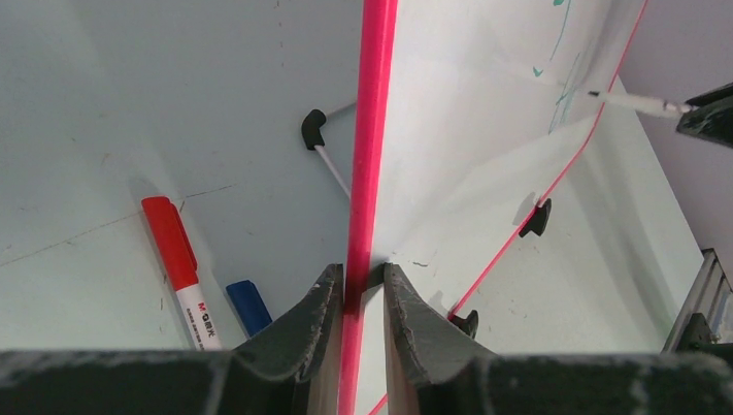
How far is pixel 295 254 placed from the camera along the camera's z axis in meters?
0.24

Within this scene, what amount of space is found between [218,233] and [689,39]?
0.76m

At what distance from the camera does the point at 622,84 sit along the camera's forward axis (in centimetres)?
71.4

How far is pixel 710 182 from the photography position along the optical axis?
694 millimetres

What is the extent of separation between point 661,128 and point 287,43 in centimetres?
68.4

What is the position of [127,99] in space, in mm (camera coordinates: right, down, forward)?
(-112, -50, 209)

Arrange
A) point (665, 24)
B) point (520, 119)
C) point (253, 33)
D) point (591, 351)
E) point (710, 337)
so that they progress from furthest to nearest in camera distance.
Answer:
point (665, 24) → point (710, 337) → point (591, 351) → point (253, 33) → point (520, 119)

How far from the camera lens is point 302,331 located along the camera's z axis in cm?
8.8

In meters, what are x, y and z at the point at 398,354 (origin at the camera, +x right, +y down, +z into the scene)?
(0.006, 0.026, 0.079)

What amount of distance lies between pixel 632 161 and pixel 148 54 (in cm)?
62.8

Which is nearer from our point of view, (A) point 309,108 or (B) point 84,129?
(B) point 84,129

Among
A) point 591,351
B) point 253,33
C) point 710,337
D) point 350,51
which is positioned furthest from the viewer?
point 710,337

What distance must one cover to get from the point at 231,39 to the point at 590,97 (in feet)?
0.91

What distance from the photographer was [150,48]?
0.22 m

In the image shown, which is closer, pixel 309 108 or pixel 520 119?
pixel 520 119

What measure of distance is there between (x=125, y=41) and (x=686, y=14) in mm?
764

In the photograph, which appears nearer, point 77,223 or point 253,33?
point 77,223

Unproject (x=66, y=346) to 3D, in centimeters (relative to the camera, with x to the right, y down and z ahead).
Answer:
(-11.2, 5.2, 16.4)

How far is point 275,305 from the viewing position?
0.725 ft

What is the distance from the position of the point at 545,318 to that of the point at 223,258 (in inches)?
10.82

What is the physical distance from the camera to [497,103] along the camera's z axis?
0.571 ft

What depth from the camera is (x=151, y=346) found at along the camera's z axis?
181 millimetres

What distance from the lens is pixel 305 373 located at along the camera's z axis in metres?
0.07
